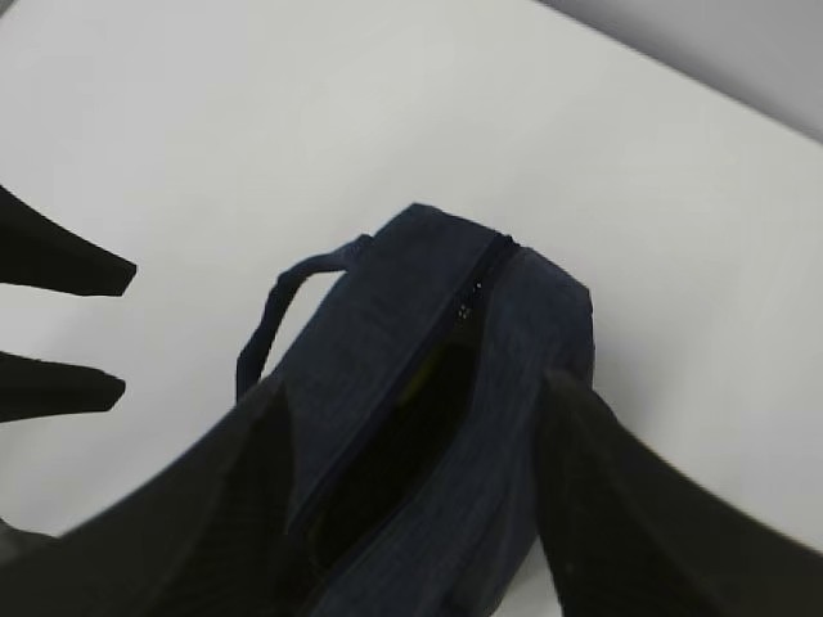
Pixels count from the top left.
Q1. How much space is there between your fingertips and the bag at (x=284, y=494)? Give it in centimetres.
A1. 2.6

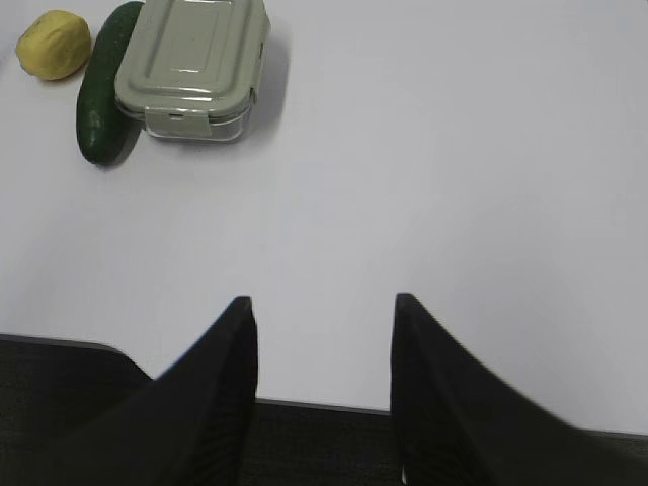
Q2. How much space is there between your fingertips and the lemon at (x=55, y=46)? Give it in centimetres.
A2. 41.3

